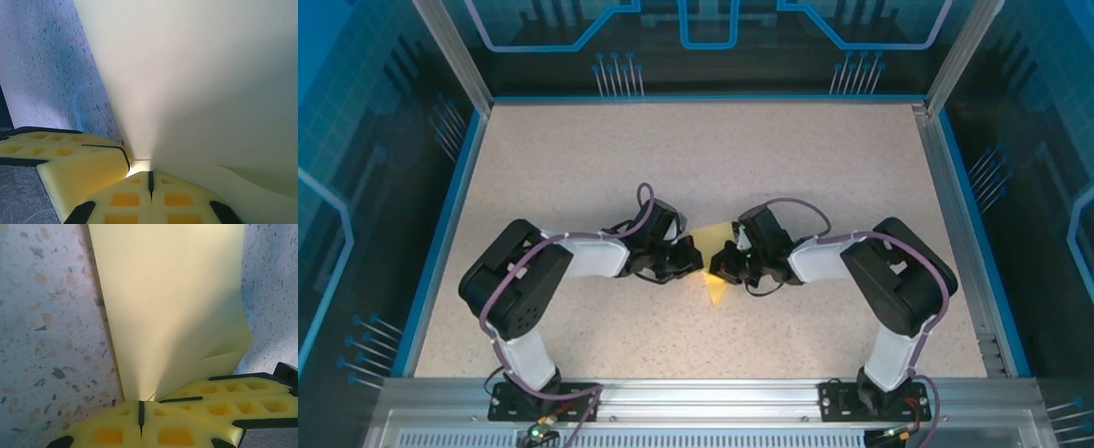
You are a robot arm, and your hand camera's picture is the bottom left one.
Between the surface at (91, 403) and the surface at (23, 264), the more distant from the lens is the surface at (91, 403).
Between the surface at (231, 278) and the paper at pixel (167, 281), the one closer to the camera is the paper at pixel (167, 281).
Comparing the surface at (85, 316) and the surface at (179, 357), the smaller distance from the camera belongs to the surface at (85, 316).
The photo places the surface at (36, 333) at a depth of 6 cm.
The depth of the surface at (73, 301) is 7 cm.
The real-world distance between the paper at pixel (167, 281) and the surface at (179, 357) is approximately 4 cm.
